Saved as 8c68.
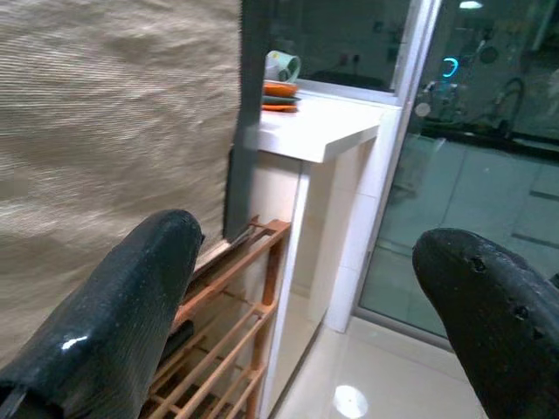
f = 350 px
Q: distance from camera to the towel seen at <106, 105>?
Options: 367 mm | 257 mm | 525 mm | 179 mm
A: 257 mm
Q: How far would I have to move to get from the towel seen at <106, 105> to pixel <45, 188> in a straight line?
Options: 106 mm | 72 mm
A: 72 mm
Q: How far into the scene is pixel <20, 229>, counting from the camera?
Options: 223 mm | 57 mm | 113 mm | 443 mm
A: 223 mm
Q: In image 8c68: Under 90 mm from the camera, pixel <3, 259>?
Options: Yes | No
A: No
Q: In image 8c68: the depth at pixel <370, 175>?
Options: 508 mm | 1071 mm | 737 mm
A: 1071 mm
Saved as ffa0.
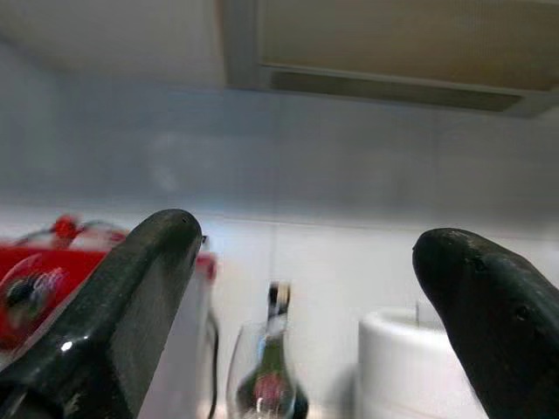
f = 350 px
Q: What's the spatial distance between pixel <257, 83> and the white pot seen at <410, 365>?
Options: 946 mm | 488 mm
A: 488 mm
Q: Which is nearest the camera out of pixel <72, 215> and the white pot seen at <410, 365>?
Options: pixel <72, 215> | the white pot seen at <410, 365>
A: the white pot seen at <410, 365>
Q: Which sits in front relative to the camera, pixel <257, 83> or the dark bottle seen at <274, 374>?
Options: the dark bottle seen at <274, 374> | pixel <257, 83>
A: the dark bottle seen at <274, 374>
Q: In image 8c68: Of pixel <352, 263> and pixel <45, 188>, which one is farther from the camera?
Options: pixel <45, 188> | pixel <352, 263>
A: pixel <352, 263>
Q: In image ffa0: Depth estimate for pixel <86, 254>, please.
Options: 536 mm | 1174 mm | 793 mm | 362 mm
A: 362 mm
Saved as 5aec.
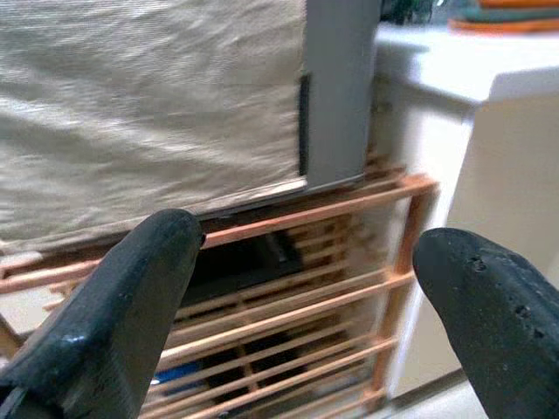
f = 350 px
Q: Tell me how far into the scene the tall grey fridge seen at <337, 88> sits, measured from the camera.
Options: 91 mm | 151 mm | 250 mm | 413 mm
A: 413 mm
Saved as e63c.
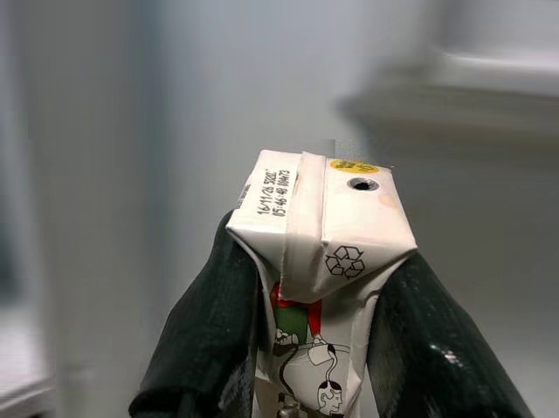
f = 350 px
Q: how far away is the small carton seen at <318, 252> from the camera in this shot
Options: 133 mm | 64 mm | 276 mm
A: 64 mm
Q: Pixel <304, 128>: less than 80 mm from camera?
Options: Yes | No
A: No
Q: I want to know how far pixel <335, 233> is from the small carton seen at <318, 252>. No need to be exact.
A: 5 mm
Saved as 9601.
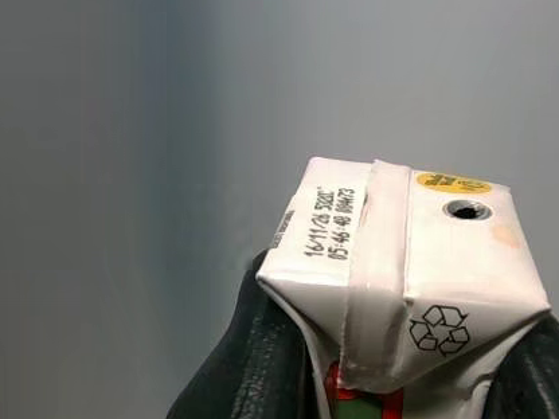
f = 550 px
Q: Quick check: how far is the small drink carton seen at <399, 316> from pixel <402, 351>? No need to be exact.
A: 5 mm
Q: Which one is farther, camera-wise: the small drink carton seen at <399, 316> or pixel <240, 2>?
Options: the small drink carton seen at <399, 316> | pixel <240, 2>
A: pixel <240, 2>
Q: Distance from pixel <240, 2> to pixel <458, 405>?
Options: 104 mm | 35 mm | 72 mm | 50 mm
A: 104 mm
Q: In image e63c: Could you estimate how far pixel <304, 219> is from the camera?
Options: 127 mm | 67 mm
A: 67 mm
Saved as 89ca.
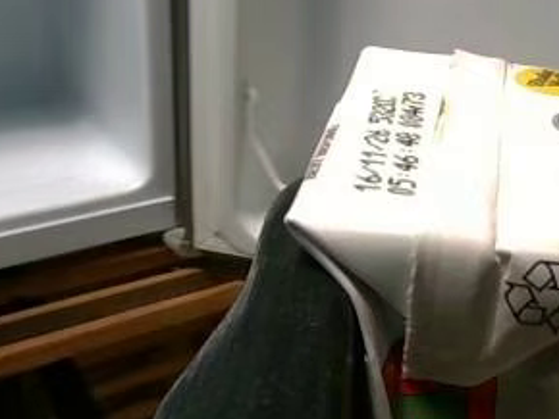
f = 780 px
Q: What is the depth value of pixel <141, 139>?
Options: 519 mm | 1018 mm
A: 519 mm
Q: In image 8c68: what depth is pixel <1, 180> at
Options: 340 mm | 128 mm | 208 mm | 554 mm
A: 208 mm
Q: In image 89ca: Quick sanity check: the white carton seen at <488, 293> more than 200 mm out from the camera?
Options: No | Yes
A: No
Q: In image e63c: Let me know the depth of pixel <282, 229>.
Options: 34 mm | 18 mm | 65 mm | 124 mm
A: 65 mm
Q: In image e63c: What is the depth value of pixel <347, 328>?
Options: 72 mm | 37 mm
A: 72 mm
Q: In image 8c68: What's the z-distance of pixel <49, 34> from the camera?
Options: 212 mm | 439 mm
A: 212 mm
